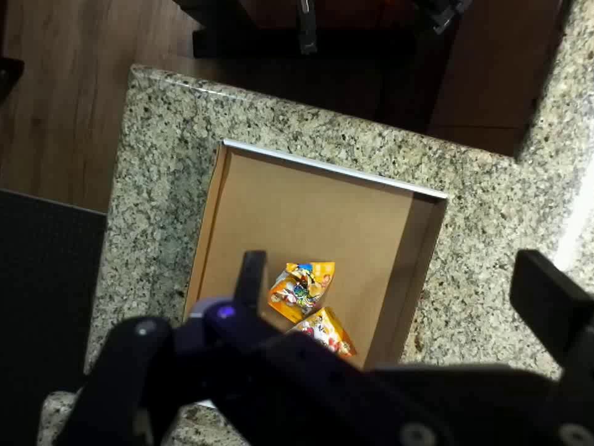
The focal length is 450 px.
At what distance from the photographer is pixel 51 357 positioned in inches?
66.33

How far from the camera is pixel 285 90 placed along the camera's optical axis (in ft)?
4.82

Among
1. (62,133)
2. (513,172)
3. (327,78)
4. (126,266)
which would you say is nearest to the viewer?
(513,172)

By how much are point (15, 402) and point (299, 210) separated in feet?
5.43

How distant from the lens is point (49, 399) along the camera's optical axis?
68.0 centimetres

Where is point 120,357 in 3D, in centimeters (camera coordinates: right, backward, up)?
(-3.7, -9.7, -2.8)

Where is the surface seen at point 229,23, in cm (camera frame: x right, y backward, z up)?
(-16.2, -110.4, 48.2)

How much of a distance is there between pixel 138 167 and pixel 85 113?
3.664 ft

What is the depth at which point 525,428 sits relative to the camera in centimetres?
8.0

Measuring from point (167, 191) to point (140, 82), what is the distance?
0.16m

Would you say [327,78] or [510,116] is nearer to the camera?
[510,116]

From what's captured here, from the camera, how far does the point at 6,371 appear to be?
5.607ft

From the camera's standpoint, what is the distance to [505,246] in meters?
0.65

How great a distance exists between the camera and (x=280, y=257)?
68.5cm

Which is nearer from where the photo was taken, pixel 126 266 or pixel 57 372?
pixel 126 266

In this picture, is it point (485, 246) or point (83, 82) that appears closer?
point (485, 246)

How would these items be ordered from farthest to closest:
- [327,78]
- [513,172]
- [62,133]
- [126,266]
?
[62,133] → [327,78] → [126,266] → [513,172]

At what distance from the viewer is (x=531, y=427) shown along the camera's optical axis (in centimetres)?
7.9

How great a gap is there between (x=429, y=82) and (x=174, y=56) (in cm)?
85.1

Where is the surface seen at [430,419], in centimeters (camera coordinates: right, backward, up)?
(2.1, -7.2, -3.1)

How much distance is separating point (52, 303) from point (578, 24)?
5.644 feet

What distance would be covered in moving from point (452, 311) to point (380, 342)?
12.0cm

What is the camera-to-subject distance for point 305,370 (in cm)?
8.6
